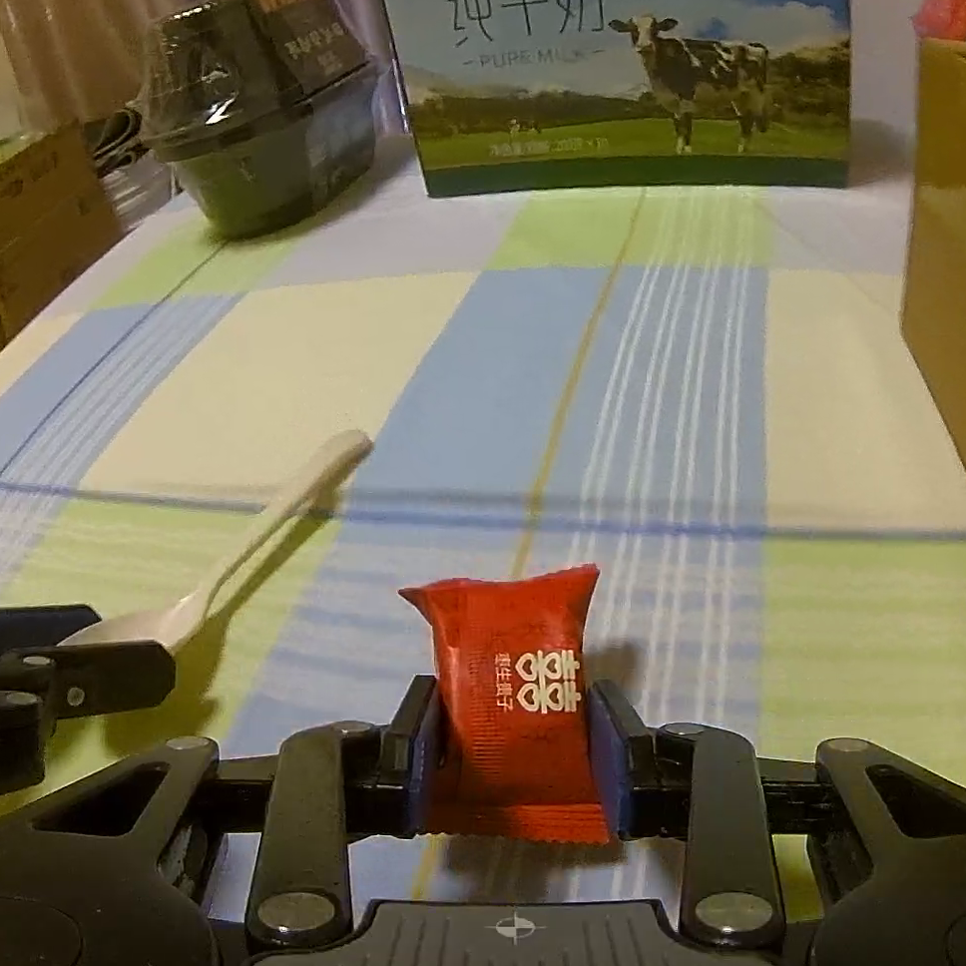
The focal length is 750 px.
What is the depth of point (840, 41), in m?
0.329
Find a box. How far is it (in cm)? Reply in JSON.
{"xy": [657, 27], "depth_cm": 35.2}
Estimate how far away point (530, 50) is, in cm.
37.7
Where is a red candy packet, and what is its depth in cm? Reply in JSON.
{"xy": [507, 645], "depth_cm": 14.1}
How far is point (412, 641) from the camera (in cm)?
21.5
